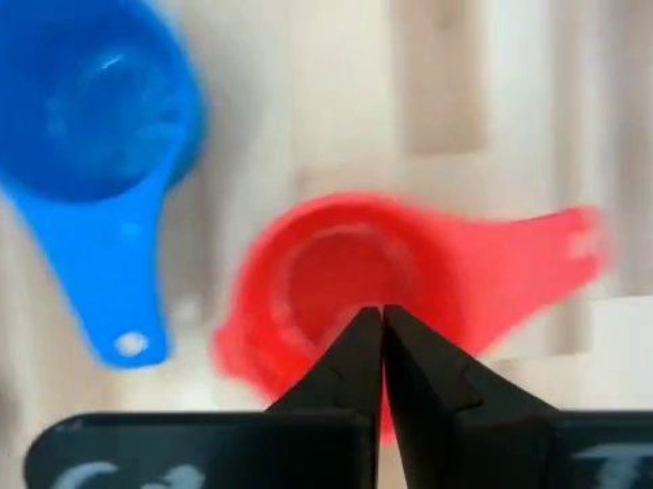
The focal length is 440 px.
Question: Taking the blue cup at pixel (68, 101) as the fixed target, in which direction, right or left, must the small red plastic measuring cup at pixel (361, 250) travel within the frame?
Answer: Left.

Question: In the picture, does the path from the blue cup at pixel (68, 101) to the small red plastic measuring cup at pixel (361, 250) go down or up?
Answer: Down.

